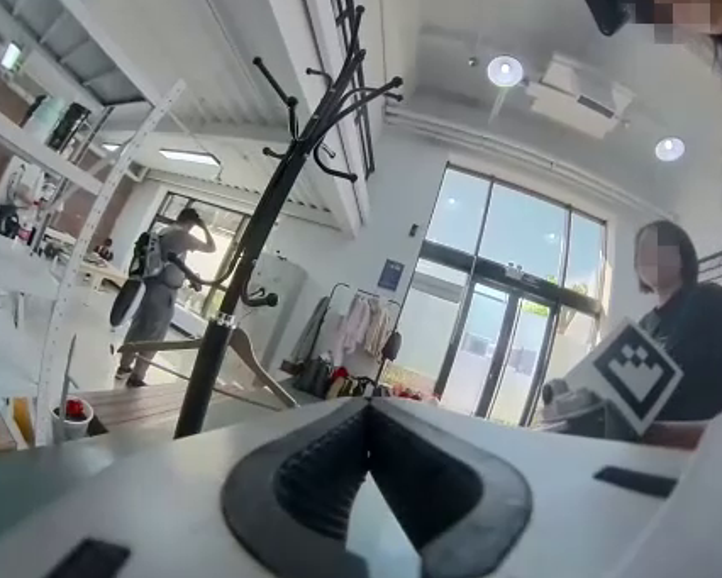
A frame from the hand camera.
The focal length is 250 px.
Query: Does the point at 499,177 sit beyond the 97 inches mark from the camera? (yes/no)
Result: Yes.
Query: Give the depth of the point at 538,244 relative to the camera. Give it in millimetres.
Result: 4018 millimetres.
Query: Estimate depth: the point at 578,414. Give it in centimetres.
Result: 13.8 centimetres.
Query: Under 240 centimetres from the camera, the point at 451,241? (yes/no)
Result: No.
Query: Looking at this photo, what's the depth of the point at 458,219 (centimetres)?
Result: 415.4 centimetres.
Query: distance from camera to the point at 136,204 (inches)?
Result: 165.2 inches.
